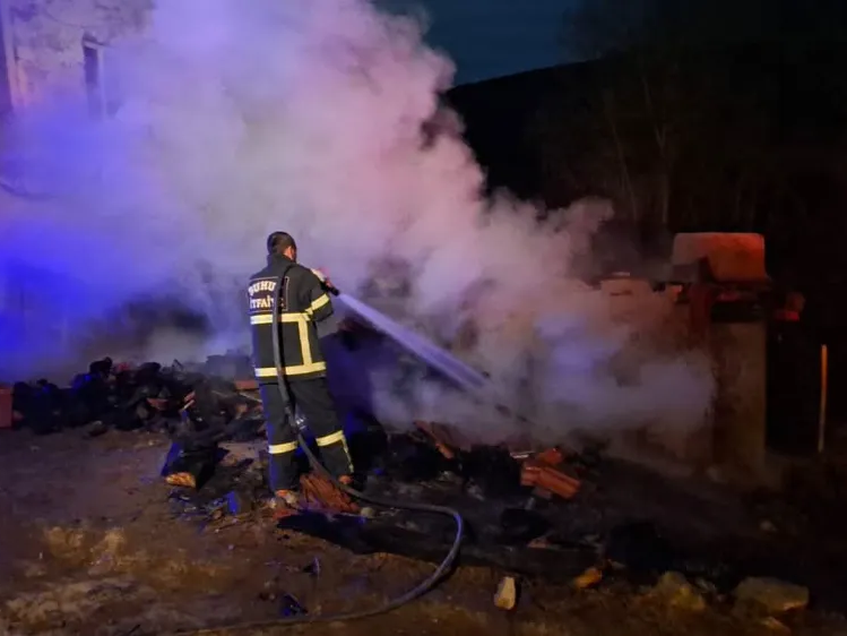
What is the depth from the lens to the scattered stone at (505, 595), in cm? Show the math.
Edges: (507, 575), (507, 610)
Real size across the view ≈ 18.9 cm
Size in the image = 610 - 575 = 35 px
Focal length ≈ 830 px
Distance = focal length * real size / size in the image = 830 * 18.9 / 35 = 448.2 cm
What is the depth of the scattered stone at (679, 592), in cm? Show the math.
Edges: (659, 577), (702, 611)
Real size across the view ≈ 29.5 cm
Size in the image = sqrt((702 - 659)^2 + (611 - 577)^2) = 55 px
Distance = focal length * real size / size in the image = 830 * 29.5 / 55 = 445.2 cm
